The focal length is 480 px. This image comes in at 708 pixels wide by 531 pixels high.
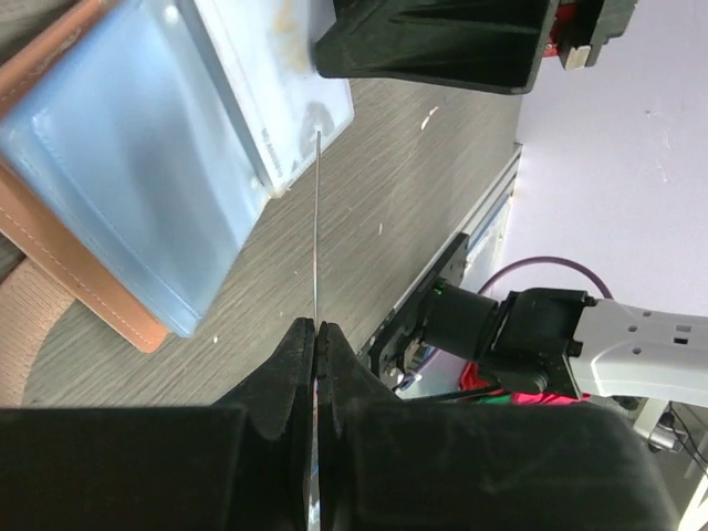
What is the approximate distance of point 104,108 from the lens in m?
0.118

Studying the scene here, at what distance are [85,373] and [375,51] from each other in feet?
0.505

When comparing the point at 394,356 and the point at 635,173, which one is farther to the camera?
the point at 635,173

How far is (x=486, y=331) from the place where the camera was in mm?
427

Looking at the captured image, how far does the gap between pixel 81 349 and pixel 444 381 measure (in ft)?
1.974

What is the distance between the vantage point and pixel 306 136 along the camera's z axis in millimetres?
201

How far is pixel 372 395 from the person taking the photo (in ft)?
0.276

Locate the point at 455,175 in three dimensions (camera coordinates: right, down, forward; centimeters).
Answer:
(9.2, -8.2, 44.4)

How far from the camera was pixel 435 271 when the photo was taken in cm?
46.8

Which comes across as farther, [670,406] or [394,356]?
[670,406]

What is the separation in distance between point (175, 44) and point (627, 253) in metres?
0.675

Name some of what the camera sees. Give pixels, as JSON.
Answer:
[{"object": "clear pockets", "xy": [128, 166]}]

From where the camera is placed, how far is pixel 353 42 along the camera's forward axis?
0.565 feet

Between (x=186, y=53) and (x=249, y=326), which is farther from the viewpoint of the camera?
(x=249, y=326)

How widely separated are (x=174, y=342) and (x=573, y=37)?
0.183m

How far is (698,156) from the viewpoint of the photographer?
0.557 m

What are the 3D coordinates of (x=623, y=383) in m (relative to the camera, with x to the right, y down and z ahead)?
(0.200, 0.088, 0.367)

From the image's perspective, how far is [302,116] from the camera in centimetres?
19.4
